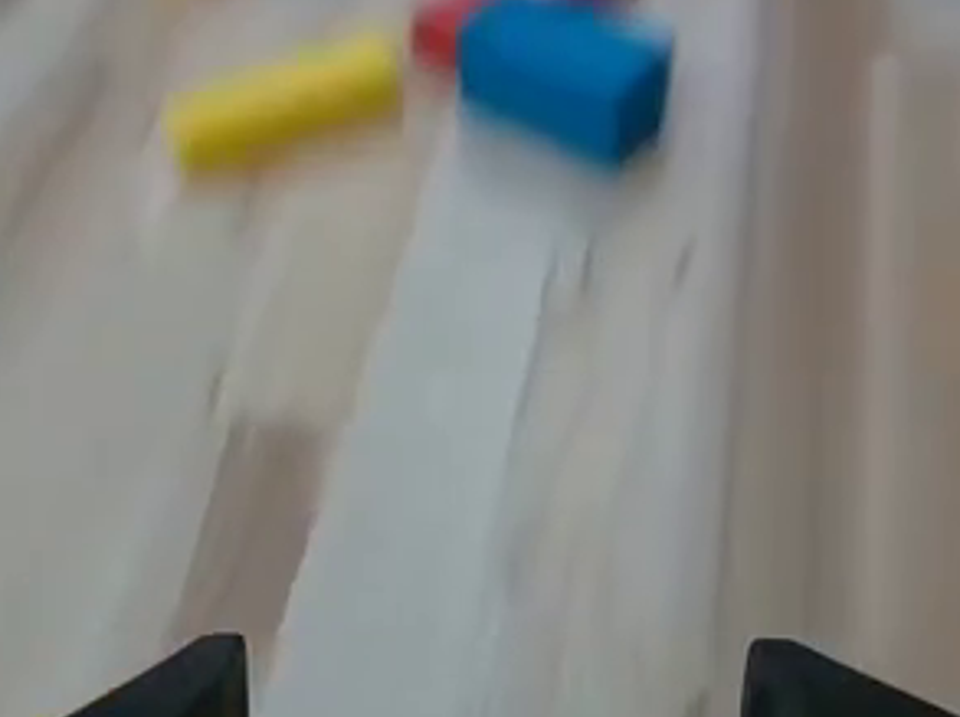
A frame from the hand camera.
[request] How broad is the blue block @ x=568, y=70?
[reply] 38 millimeters.
[request] Give me a length estimate for the blue block @ x=568, y=70.
[reply] 66 millimeters.
